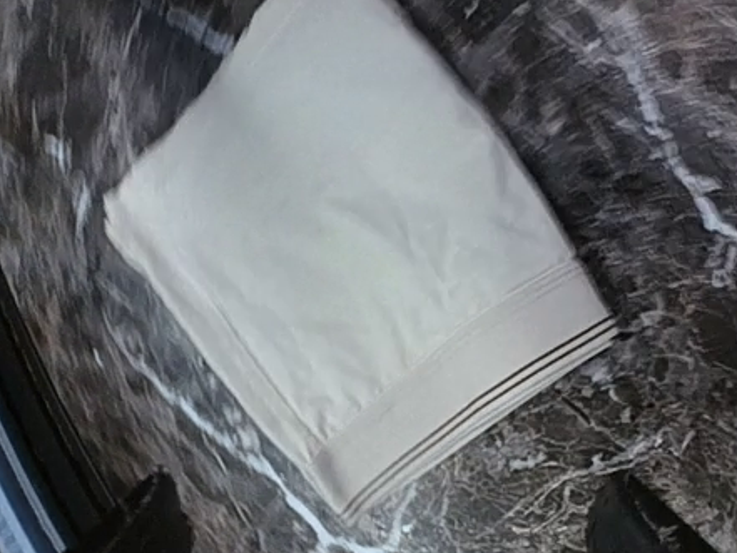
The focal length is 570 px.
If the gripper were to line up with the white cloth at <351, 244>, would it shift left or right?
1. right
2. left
2
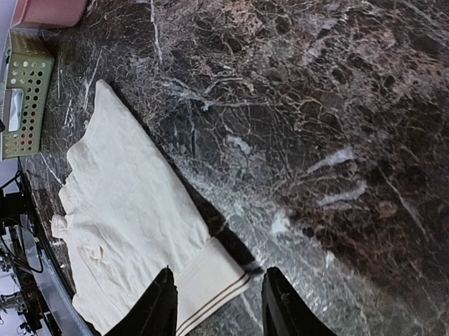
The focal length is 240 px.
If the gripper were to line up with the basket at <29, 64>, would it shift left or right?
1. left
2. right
1
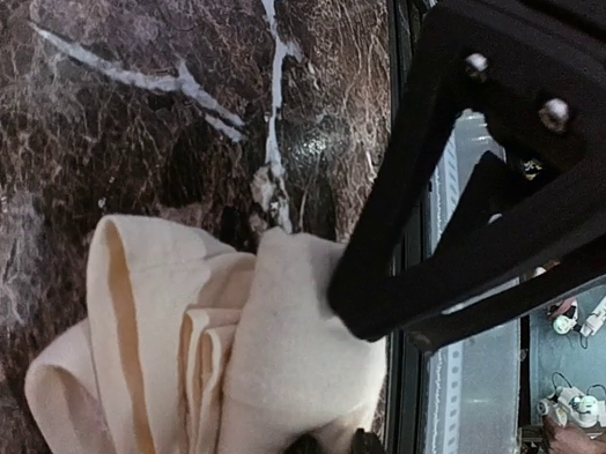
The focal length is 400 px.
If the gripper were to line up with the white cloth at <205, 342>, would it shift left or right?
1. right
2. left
2
